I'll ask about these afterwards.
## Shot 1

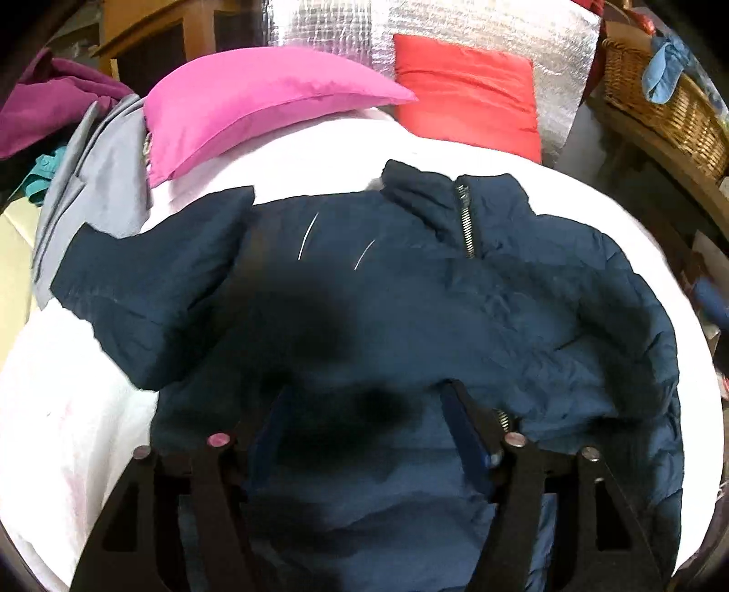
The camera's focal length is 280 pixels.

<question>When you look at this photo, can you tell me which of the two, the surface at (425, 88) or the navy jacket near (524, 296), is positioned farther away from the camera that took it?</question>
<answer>The surface at (425, 88).</answer>
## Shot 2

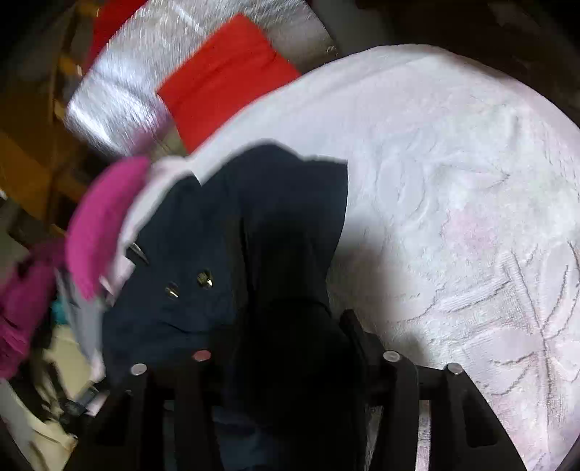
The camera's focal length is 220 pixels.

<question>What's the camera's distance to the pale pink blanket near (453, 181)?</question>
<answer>Around 115 mm.</answer>
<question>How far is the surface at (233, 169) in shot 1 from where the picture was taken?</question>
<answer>Around 331 mm.</answer>
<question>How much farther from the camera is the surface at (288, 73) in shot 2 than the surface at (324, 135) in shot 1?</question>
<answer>73 mm.</answer>
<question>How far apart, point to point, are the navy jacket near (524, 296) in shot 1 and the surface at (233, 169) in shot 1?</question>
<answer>Around 396 mm.</answer>
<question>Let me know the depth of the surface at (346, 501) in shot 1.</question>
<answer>Around 128 mm.</answer>
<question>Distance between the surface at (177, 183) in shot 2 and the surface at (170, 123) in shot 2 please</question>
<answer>Around 624 mm.</answer>
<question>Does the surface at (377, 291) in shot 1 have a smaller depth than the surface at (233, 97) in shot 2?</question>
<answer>Yes.</answer>
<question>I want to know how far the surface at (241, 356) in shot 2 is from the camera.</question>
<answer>Around 76 mm.</answer>
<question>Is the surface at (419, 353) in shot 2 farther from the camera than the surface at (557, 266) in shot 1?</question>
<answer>No.</answer>
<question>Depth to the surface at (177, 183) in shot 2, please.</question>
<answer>Around 272 mm.</answer>
